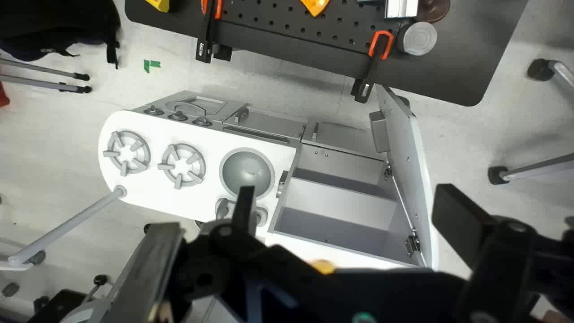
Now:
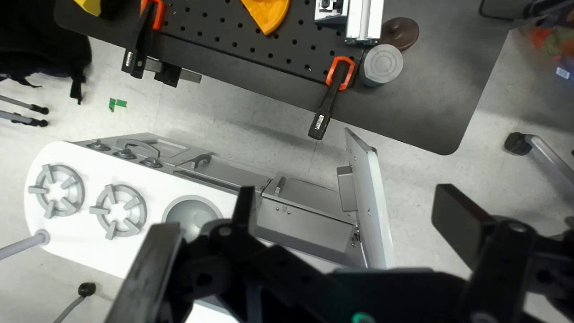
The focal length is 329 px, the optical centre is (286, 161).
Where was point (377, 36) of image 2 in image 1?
[414, 14]
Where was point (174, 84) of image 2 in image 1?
[228, 59]
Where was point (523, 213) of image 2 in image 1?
[542, 135]
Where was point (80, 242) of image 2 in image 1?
[153, 194]
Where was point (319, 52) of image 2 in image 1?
[362, 27]
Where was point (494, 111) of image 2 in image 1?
[519, 39]
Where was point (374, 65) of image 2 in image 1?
[412, 40]
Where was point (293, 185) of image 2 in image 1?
[327, 129]
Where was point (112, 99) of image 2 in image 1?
[146, 61]
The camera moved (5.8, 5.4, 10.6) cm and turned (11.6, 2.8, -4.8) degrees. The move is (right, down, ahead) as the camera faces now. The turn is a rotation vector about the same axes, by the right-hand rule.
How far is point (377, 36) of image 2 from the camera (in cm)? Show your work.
In image 1: (414, 14)
Lens distortion: small
Corrected for the turn = (414, 14) rotated by (-11.6, -2.8, 4.8) degrees = (397, 99)
Shift in y = 99 - 36 = 63 px
Pixels from centre = 99 - 161 = -62 px
Depth = (focal length · move down - pixels from centre · move ahead) / shift = (329 · 5.4 - (-62) · 10.6) / 63 = (1776.6 - (-657.2)) / 63 = 2433.8 / 63 = 38.6 cm
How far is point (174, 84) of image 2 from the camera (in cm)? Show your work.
In image 1: (228, 59)
Lens distortion: small
Corrected for the turn = (228, 59) rotated by (-11.6, -2.8, 4.8) degrees = (220, 123)
Shift in x = 220 - 174 = 46 px
Pixels from centre = 220 - 286 = -66 px
Depth = (focal length · move right - pixels from centre · move ahead) / shift = (329 · 5.8 - (-66) · 10.6) / 46 = (1908.2 - (-699.6)) / 46 = 2607.8 / 46 = 56.7 cm
